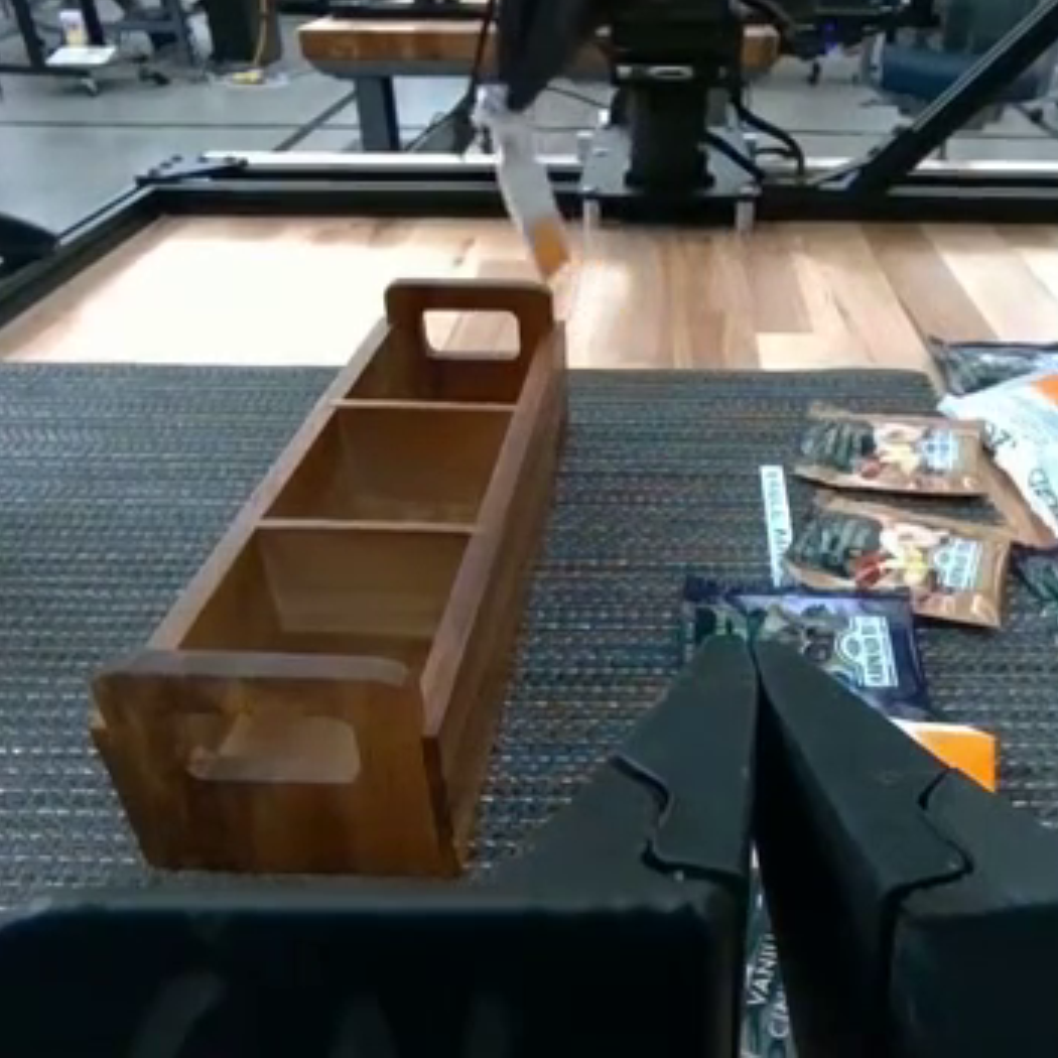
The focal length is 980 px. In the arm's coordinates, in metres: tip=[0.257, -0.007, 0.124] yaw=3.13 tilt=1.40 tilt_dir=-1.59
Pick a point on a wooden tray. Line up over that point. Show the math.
Wooden tray: at (355, 560)
Going straight down, the gripper lands: below the image
Error right in the image ≈ -0.105 m
Error up in the image ≈ 0.161 m
Image right, in the arm's axes = (cos(yaw), sin(yaw)) = (cos(3.13), sin(3.13)) = (-1.000, 0.012)
Image up, in the arm's axes = (-sin(yaw), cos(yaw)) = (-0.012, -1.000)
Move = error right × image right + error up × image up = -0.105 × (-1.000, 0.012) + 0.161 × (-0.012, -1.000) = (0.103, -0.162) m
New position = tip + move = (0.257, -0.007) + (0.103, -0.162) = (0.360, -0.169) m
Distance to move = √(0.103² + (-0.162)²) = 0.192 m
Lined up before the move (within 0.02 m)? 0.192 ≥ 0.02, so no
